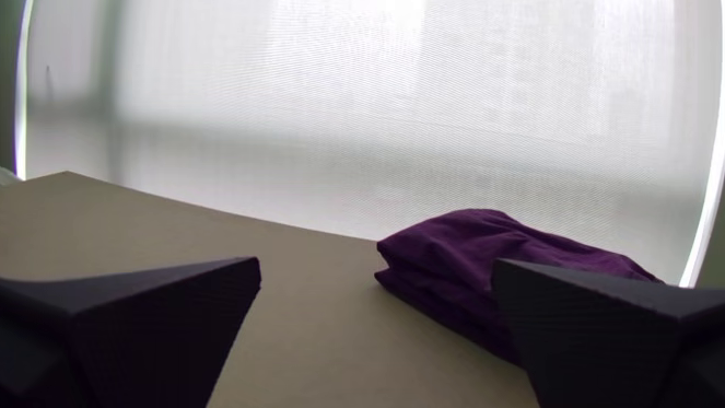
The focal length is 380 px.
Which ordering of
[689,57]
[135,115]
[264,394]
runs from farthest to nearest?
[135,115]
[689,57]
[264,394]

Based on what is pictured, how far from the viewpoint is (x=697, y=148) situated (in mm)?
502

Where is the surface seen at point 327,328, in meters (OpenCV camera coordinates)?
(-0.034, 0.120, 0.347)

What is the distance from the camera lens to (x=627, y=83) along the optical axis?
1.677ft

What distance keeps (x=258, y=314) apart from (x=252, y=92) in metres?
0.45

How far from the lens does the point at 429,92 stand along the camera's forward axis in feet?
1.94

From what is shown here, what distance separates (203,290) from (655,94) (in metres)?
0.73

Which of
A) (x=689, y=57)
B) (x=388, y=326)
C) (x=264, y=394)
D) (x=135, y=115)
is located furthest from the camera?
(x=135, y=115)

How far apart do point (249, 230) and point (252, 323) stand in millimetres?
257

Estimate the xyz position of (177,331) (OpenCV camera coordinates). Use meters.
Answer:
(-0.038, 0.027, 0.068)

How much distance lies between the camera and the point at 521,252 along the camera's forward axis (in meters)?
0.34

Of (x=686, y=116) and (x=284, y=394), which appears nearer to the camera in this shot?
(x=284, y=394)

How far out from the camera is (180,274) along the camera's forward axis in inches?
2.91

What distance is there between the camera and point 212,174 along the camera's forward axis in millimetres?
709

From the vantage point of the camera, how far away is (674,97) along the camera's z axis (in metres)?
0.49

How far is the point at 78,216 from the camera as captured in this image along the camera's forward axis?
50.7 centimetres

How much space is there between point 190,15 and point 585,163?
807 mm

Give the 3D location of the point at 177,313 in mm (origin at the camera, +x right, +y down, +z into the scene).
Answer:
(-38, 23, 69)

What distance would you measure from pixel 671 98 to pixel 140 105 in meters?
1.09

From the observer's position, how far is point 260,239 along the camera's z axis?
0.54m

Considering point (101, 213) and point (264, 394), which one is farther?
point (101, 213)

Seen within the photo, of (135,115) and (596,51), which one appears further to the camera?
(135,115)

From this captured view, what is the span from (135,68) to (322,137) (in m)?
0.48
